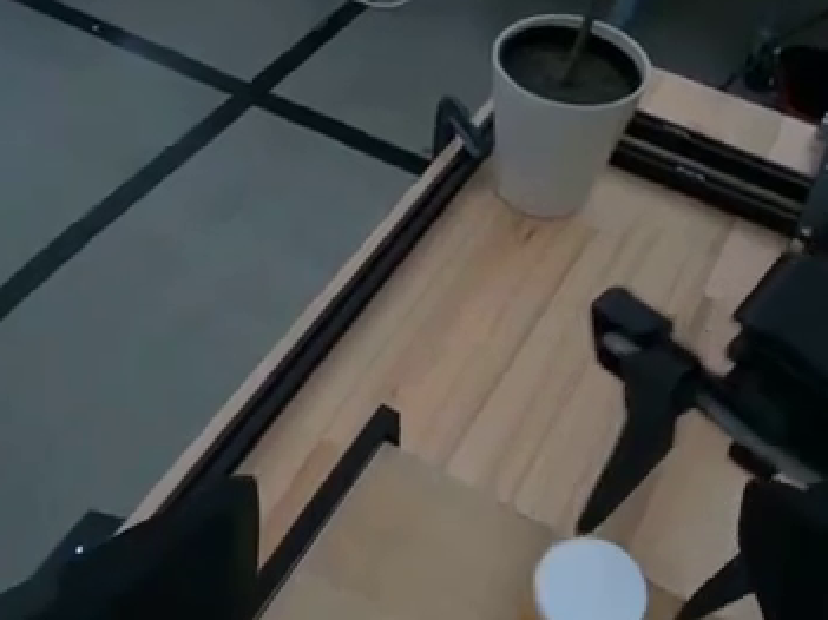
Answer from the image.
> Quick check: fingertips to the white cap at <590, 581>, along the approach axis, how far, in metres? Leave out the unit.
0.169
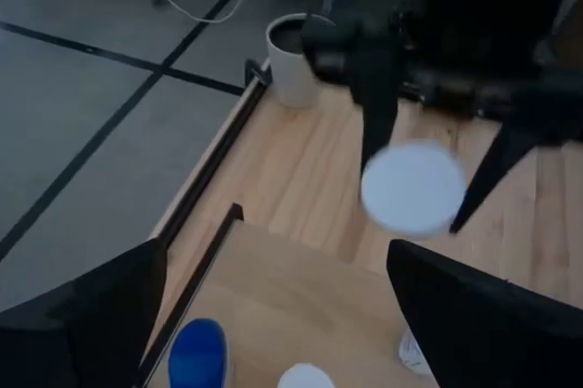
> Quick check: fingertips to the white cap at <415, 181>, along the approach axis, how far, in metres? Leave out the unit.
0.062
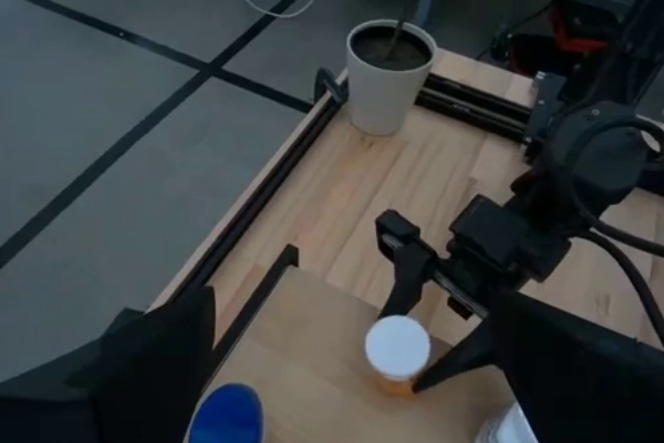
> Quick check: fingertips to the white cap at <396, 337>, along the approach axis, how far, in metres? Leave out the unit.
0.168
